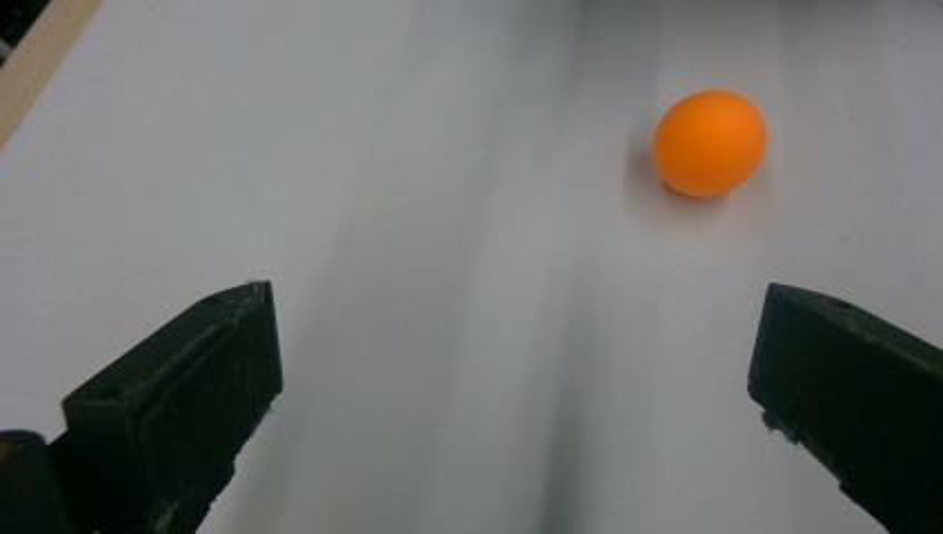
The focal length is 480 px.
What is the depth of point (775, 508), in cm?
14.9
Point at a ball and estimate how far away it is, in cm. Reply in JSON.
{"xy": [710, 143], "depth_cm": 17.2}
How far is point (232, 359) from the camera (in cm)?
6.7
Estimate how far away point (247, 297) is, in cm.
7.3
